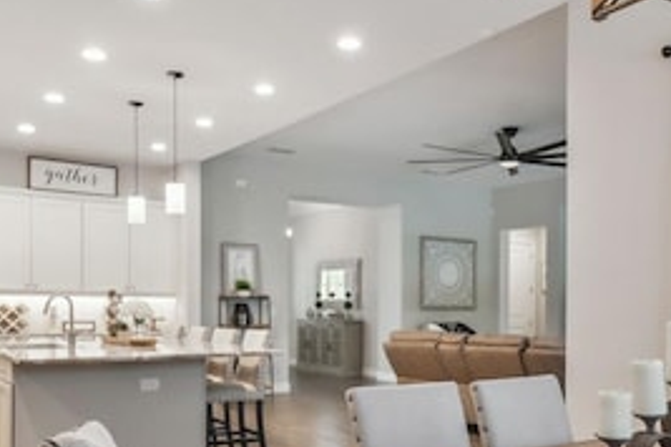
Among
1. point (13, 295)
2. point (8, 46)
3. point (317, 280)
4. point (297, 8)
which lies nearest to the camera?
point (297, 8)

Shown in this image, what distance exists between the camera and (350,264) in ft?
39.4

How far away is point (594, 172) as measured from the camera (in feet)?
12.9

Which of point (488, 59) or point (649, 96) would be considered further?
point (488, 59)

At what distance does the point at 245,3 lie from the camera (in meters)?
4.49

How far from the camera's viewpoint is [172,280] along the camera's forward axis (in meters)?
9.13

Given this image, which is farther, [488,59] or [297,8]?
[488,59]

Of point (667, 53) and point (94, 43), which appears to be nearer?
point (667, 53)

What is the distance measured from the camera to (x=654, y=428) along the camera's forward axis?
157cm

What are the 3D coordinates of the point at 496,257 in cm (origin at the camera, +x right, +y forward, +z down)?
(256, 1154, 55)

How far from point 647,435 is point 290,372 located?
9.64 metres

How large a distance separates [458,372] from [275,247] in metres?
4.36

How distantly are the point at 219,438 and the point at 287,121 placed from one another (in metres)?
2.99

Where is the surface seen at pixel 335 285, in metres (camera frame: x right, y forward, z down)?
(0.05, 12.47, 1.06)

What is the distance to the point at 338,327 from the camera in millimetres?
11556

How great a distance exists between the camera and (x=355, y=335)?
37.2 ft

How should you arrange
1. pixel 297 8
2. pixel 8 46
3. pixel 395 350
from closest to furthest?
pixel 297 8 → pixel 8 46 → pixel 395 350

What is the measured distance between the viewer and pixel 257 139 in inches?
329

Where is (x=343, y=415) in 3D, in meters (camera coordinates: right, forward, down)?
(0.09, 7.23, 1.91)

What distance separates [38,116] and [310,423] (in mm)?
3647

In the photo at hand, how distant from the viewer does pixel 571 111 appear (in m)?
4.10

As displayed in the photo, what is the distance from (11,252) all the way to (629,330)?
22.3 feet

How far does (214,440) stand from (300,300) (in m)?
8.61
